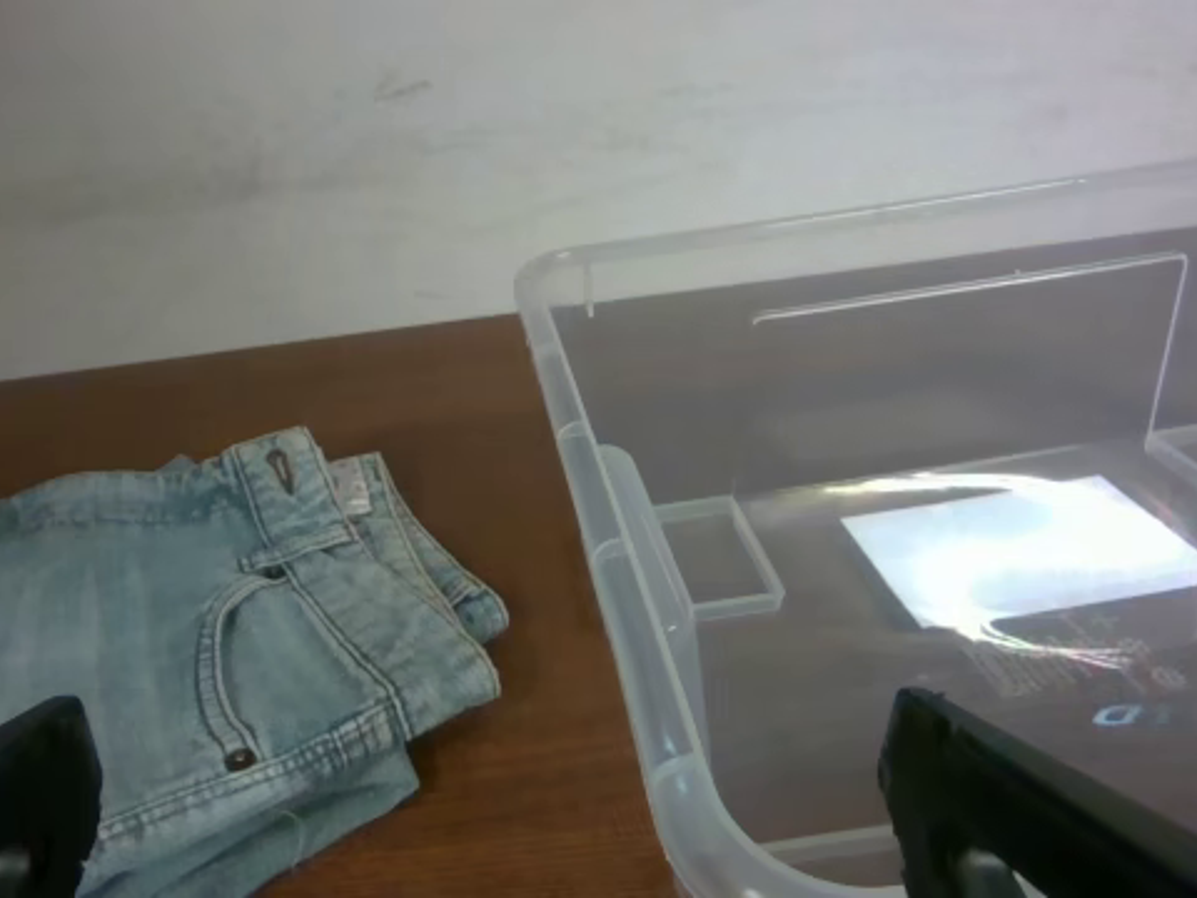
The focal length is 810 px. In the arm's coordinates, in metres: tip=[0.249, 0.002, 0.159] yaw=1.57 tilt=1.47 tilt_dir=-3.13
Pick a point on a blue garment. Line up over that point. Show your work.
Blue garment: at (190, 594)
Going straight down, the gripper lands: below the image
Gap right in the image ≈ -0.146 m
Gap up in the image ≈ 0.194 m
Image right, in the arm's axes = (cos(yaw), sin(yaw)) = (cos(1.57), sin(1.57)) = (0.001, 1.000)
Image up, in the arm's axes = (-sin(yaw), cos(yaw)) = (-1.000, 0.001)
Move = gap right · image right + gap up · image up = -0.146 · (0.001, 1.000) + 0.194 · (-1.000, 0.001) = (-0.194, -0.146) m
Goal = tip + move = (0.249, 0.002) + (-0.194, -0.146) = (0.055, -0.144) m
Distance to move = √((-0.194)² + (-0.146)²) = 0.243 m
Lined up already (within 0.02 m)? 0.243 ≥ 0.02, so no
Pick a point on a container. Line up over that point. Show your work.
Container: at (923, 410)
Going straight down, the gripper lands: below the image
Gap right in the image ≈ 0.188 m
Gap up in the image ≈ 0.271 m
Image right, in the arm's axes = (cos(yaw), sin(yaw)) = (cos(1.57), sin(1.57)) = (0.001, 1.000)
Image up, in the arm's axes = (-sin(yaw), cos(yaw)) = (-1.000, 0.001)
Move = gap right · image right + gap up · image up = 0.188 · (0.001, 1.000) + 0.271 · (-1.000, 0.001) = (-0.271, 0.188) m
Goal = tip + move = (0.249, 0.002) + (-0.271, 0.188) = (-0.022, 0.190) m
Distance to move = √((-0.271)² + 0.188²) = 0.330 m
Lined up already (within 0.02 m)? 0.330 ≥ 0.02, so no
